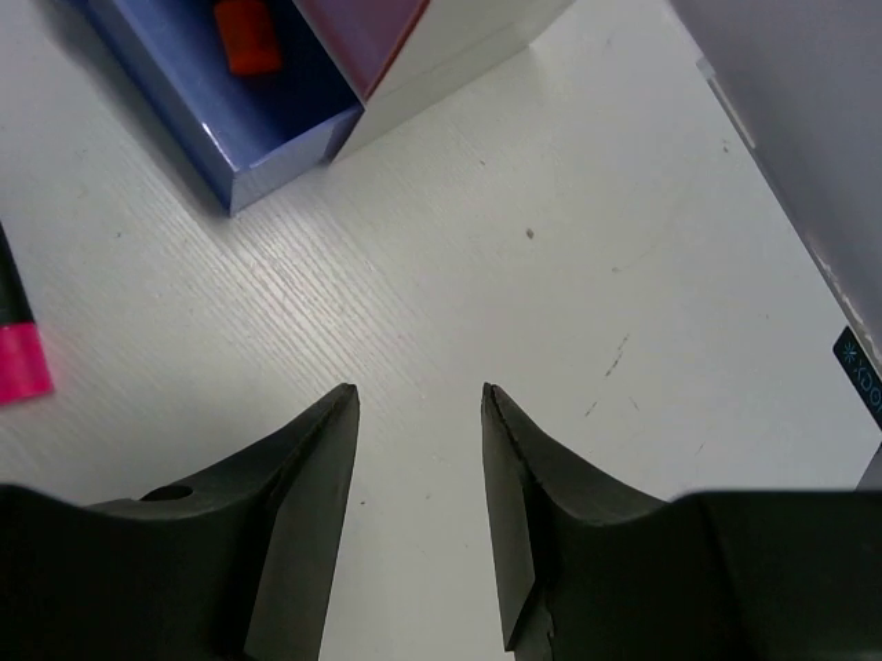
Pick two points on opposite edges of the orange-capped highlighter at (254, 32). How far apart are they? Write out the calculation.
Physical size ≈ 2.6 cm
Endpoints: (223, 42), (272, 28)
Size in the image = √((272 - 223)² + (42 - 28)²) = 51 px
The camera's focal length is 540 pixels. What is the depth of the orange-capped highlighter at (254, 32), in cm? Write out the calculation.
Depth = focal length × physical size / size in the image = 540 × 2.6 / 51 = 27.5 cm
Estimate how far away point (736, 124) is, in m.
0.448
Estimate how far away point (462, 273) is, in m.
0.339
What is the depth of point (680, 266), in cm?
41.2
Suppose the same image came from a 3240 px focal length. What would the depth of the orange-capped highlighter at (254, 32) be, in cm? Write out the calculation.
Depth = focal length × physical size / size in the image = 3240 × 2.6 / 51 = 165.2 cm
